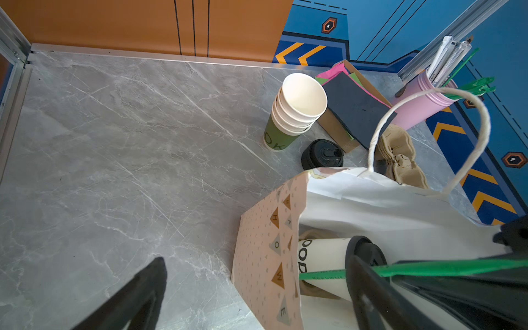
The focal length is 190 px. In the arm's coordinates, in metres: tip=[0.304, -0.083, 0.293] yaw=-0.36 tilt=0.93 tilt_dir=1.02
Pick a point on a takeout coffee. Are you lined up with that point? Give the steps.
Takeout coffee: at (322, 265)
Where the gripper would land if lowered vertically: (217, 259)
Error right in the image ~ 0.148 m
Error up in the image ~ -0.007 m
Image right, in the arm's axes = (cos(yaw), sin(yaw)) = (cos(-0.36), sin(-0.36)) = (0.936, -0.352)
Image up, in the arm's axes = (-sin(yaw), cos(yaw)) = (0.352, 0.936)
Move = error right * image right + error up * image up = 0.148 * (0.936, -0.352) + (-0.007) * (0.352, 0.936) = (0.136, -0.059) m
Goal = tip + move = (0.304, -0.083) + (0.136, -0.059) = (0.440, -0.142) m
Distance to move = sqrt(0.136**2 + (-0.059)**2) = 0.148 m
Lined up (within 0.02 m)? 0.148 >= 0.02, so no
